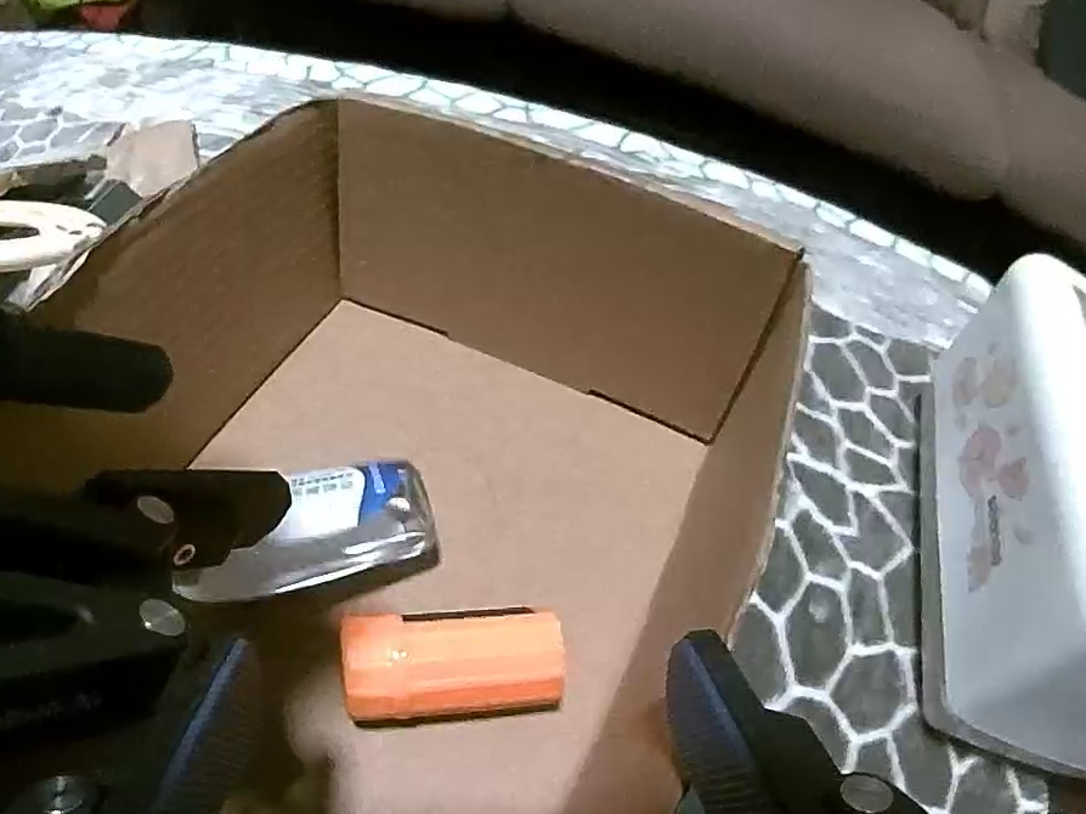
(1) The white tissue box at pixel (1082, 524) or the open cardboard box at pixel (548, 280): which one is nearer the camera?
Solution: The white tissue box
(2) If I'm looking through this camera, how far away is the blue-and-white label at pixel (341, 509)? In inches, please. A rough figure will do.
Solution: 8 inches
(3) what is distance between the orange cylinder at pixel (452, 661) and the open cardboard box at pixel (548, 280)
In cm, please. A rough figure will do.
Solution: 13 centimeters
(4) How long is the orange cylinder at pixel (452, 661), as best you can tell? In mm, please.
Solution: 56 millimeters
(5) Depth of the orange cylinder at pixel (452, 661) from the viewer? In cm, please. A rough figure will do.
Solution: 18 centimeters
